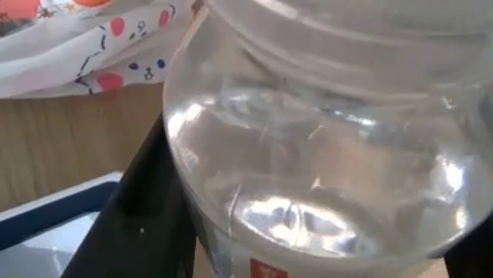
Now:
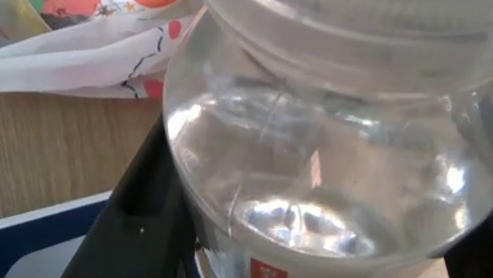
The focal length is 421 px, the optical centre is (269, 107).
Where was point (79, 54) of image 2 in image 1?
[20, 63]
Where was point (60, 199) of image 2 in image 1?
[24, 199]
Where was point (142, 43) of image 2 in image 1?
[87, 43]
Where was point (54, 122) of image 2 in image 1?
[10, 124]
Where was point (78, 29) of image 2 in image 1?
[18, 35]
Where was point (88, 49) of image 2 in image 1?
[29, 56]
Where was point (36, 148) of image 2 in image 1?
out of view
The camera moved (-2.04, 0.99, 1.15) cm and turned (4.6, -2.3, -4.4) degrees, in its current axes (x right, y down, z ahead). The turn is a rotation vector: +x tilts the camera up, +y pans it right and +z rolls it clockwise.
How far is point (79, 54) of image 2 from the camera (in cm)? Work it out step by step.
In image 1: (20, 63)
Lens distortion: small
With the camera's turn undone = (20, 63) rotated by (-4.6, 2.3, 4.4) degrees = (47, 80)
Parallax in x = 47 - 79 = -32 px
Pixels from centre = 47 - 269 = -222 px
Depth = (focal length * move right - pixels from centre * move ahead) / parallax = (421 * (-2.04) - (-222) * 1.15) / (-32) = (-858.84 - (-255.3)) / (-32) = -603.54 / (-32) = 18.9 cm
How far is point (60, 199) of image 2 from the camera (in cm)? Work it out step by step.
In image 1: (24, 199)
Lens distortion: small
With the camera's turn undone = (24, 199) rotated by (-4.6, 2.3, 4.4) degrees = (34, 214)
Parallax in x = 34 - 60 = -26 px
Pixels from centre = 34 - 269 = -235 px
Depth = (focal length * move right - pixels from centre * move ahead) / parallax = (421 * (-2.04) - (-235) * 1.15) / (-26) = (-858.84 - (-270.25)) / (-26) = -588.59 / (-26) = 22.6 cm
